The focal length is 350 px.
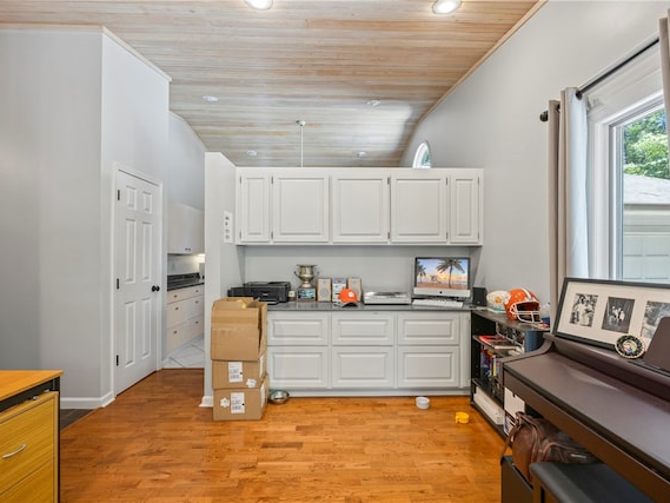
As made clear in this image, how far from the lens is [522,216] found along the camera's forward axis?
2658 millimetres

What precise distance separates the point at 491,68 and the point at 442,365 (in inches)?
106

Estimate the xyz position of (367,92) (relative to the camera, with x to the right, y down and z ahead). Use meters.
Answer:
(0.39, -1.85, 4.04)

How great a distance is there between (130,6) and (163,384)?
10.6 feet

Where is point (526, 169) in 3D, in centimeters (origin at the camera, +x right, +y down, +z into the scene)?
(145, -62, 259)

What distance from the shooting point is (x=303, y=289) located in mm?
3510

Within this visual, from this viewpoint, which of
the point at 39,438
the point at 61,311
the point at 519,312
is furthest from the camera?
the point at 61,311

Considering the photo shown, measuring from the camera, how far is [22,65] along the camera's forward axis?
116 inches

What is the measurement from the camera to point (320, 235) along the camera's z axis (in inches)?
130

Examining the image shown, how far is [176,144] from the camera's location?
500 cm

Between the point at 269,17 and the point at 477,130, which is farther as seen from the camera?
the point at 477,130

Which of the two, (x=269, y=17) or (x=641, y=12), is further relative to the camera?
(x=269, y=17)

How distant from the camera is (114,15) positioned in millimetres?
2751

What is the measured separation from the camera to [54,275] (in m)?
2.93

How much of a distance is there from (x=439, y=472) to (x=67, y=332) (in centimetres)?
304

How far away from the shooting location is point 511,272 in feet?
9.18

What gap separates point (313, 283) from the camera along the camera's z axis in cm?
363

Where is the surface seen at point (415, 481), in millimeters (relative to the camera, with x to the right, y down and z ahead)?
(454, 1295, 1943)

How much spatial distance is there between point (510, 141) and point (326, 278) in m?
2.07

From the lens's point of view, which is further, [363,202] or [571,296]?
[363,202]

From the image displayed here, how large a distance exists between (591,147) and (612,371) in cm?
135

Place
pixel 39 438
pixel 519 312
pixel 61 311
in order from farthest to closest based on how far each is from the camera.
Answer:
1. pixel 61 311
2. pixel 519 312
3. pixel 39 438

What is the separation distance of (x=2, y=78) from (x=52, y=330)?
2.12 m
